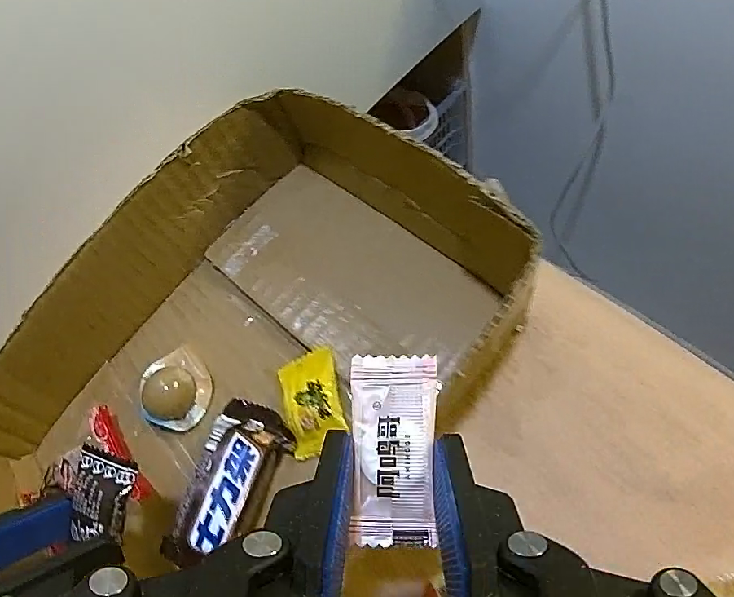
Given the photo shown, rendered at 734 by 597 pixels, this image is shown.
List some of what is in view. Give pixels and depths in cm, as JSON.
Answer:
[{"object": "blue-and-white chocolate bar", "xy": [225, 491], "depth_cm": 19.0}]

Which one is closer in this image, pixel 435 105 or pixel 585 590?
pixel 585 590

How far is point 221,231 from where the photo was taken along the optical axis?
0.273 meters

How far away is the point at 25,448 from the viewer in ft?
0.770

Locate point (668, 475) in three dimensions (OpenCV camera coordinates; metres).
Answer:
(0.129, 0.074, 0.178)

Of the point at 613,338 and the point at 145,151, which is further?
the point at 145,151

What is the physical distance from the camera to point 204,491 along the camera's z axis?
0.623ft

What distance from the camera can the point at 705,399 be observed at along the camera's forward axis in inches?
7.44

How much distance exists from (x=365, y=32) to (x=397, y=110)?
22.1cm

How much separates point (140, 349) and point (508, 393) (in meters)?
0.192

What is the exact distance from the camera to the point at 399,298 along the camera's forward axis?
23.6cm

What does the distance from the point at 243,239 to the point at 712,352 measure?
819 millimetres

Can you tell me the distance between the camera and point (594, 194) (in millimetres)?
679

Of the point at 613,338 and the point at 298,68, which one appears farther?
the point at 298,68

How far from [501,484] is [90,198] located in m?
0.295

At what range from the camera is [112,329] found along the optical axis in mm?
251

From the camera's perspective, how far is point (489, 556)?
0.242 feet

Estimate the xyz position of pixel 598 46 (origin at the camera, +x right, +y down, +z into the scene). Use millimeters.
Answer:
(259, -291, 481)
